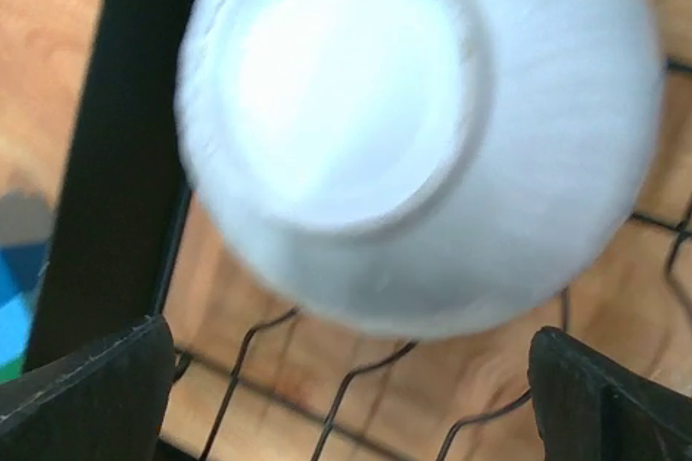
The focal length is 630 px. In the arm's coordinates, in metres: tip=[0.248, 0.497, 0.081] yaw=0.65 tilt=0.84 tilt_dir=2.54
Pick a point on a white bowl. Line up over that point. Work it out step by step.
White bowl: at (420, 83)
Spot straight below the gripper: (420, 295)
Offset right in the image ≈ 0.027 m
Offset up in the image ≈ 0.050 m
Image right, in the arm's axes = (cos(yaw), sin(yaw)) = (cos(0.65), sin(0.65)) = (0.796, 0.605)
Image up, in the arm's axes = (-sin(yaw), cos(yaw)) = (-0.605, 0.796)
Move = offset right × image right + offset up × image up = 0.027 × (0.796, 0.605) + 0.050 × (-0.605, 0.796) = (-0.009, 0.056) m
Target = tip + move = (0.248, 0.497) + (-0.009, 0.056) = (0.239, 0.553) m
Distance to move = √((-0.009)² + 0.056²) = 0.057 m
Lined up already (within 0.02 m)? 0.057 ≥ 0.02, so no
